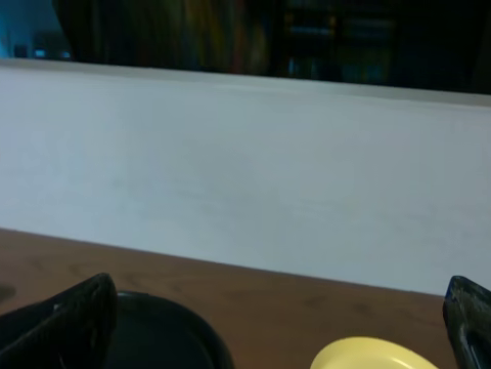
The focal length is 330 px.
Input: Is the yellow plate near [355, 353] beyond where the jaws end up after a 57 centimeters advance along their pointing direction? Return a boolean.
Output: false
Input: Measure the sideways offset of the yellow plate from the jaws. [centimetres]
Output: 10.2 centimeters right
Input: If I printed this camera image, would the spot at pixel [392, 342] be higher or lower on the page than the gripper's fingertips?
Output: lower
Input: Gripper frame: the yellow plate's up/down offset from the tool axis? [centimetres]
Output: 30.9 centimeters down
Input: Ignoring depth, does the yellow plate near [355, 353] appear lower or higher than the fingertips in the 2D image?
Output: lower
